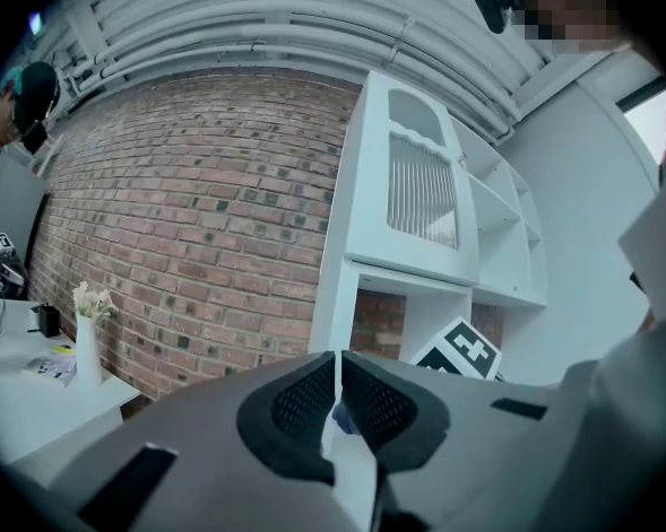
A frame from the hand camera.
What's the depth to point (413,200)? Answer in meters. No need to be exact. 0.29 m.
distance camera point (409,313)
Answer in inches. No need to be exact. It's about 19 in away.
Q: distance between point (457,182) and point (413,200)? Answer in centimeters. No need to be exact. roughly 17 cm
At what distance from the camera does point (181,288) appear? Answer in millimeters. It's roughly 447 mm from the lens.
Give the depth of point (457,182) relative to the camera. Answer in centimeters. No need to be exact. The depth is 33 cm.
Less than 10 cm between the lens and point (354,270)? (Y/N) N
